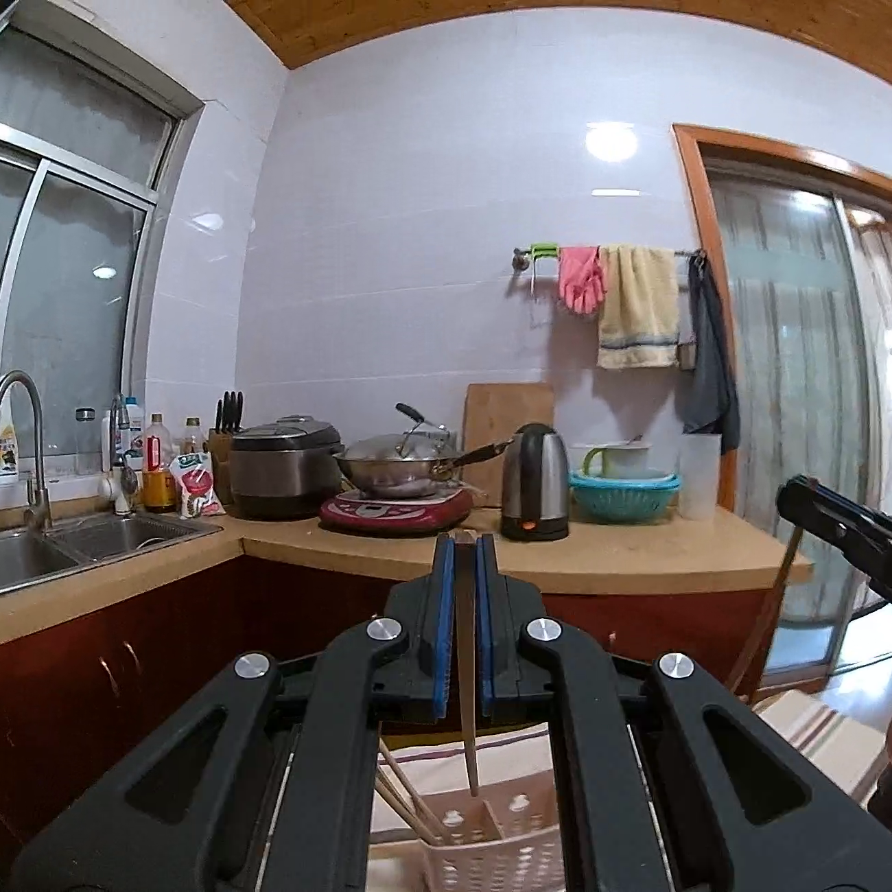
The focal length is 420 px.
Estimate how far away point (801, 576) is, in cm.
53.6
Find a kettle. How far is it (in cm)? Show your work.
Position in the image: (535, 460)
Endpoints: (502, 481), (568, 482)
Apparent size = √((568 - 502)² + (482 - 481)²) = 66 px
Actual size ≈ 13.4 cm
Depth = focal length · actual size / apparent size = 420 · 13.4 / 66 = 85.3 cm
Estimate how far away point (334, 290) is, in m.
1.366
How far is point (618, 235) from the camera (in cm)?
113.5
